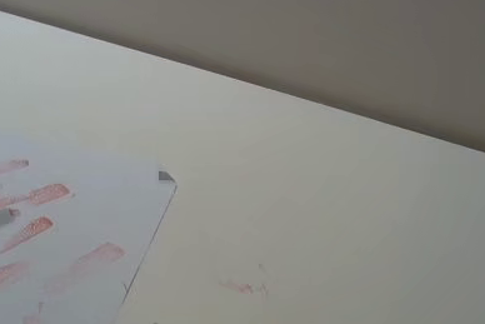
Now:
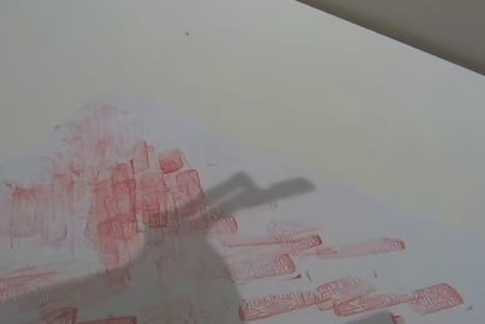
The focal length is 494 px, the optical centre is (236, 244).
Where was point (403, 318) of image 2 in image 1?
[19, 210]
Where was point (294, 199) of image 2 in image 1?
out of view
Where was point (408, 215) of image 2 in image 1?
[34, 143]
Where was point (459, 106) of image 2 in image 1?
[88, 65]
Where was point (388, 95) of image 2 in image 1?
[30, 62]
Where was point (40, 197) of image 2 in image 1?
out of view
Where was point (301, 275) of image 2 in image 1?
out of view
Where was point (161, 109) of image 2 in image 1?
out of view
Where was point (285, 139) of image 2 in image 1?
out of view
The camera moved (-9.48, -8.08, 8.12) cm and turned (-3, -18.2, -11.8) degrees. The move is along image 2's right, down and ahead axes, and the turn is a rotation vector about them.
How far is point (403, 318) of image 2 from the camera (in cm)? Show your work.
Same point in image 1: (19, 210)
Lens distortion: small
With the camera's turn undone = (19, 210) rotated by (3, 18.2, 11.8) degrees = (199, 162)
Parallax in x = 199 − 403 = -204 px
Pixels from centre = 199 − 236 = -37 px
Depth = (focal length × move right − pixels from centre × move ahead) / parallax = (494 × (-9.48) − (-37) × 8.12) / (-204) = (-4683.12 − (-300.44)) / (-204) = -4382.68 / (-204) = 21.5 cm
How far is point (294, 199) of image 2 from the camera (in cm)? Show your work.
Same point in image 1: out of view, so can't triangulate
Depth by eye ≈ 25.5 cm
